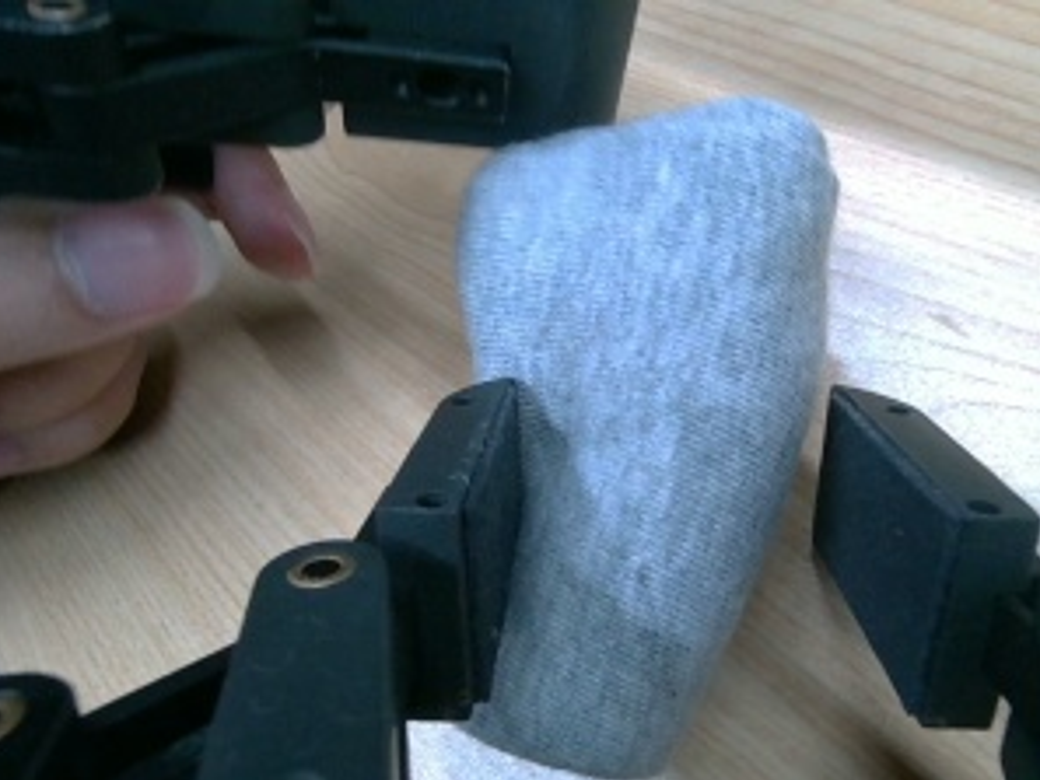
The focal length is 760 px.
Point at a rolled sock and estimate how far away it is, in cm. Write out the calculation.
Location: (646, 438)
Edges: (647, 120), (647, 774)
Apparent size = 774 − 120 = 654 px
True size ≈ 7.5 cm
Depth = focal length × true size ÷ apparent size = 760 × 7.5 ÷ 654 = 8.7 cm
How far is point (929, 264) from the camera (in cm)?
12.3
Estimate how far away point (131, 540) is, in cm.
15.6
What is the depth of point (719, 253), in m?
0.083
